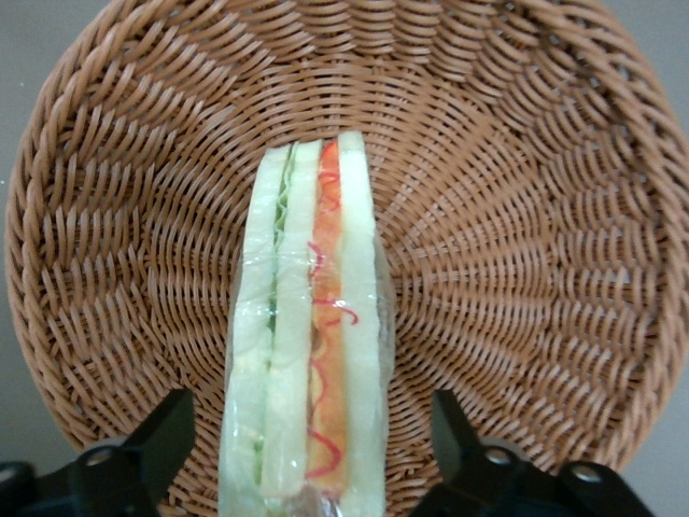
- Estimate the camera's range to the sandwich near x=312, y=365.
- 13.0 centimetres
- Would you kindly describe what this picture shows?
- A plastic-wrapped sandwich with green and orange fillings lies in a round brown wicker basket, with two black gripper fingers at the bottom edge.
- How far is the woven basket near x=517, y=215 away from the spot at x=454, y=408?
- 11.2 centimetres
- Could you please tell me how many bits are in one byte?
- Eight bits
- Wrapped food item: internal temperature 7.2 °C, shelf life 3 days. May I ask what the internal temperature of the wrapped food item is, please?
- 7.2 °C
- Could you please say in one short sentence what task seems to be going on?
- A gripper seems to be picking up or placing a wrapped sandwich in a basket.
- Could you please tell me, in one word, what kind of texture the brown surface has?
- Woven
